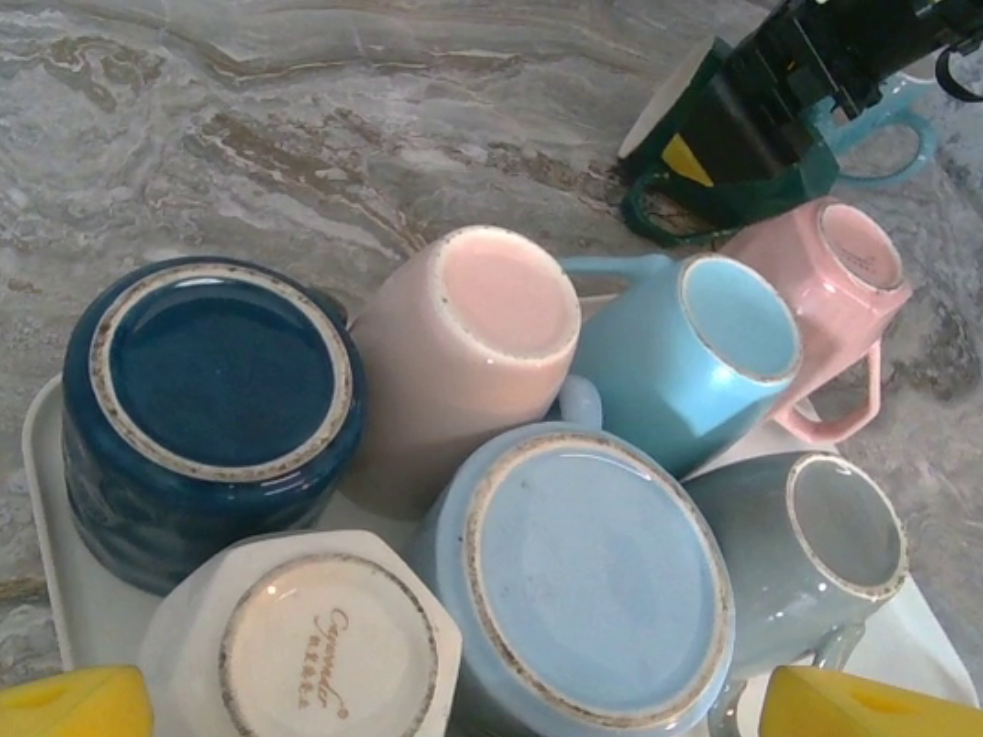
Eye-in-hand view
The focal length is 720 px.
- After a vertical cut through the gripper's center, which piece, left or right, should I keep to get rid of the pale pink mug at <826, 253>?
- left
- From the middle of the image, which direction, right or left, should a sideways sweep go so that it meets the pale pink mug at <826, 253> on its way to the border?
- right
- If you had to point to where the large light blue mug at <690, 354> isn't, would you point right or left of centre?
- left
